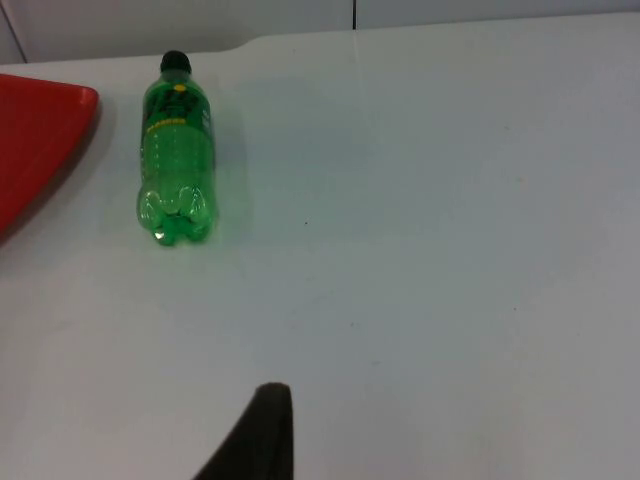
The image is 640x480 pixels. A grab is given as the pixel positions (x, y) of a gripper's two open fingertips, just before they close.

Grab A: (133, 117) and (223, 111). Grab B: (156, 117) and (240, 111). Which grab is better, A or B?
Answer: A

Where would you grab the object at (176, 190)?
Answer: [[136, 136], [222, 127]]

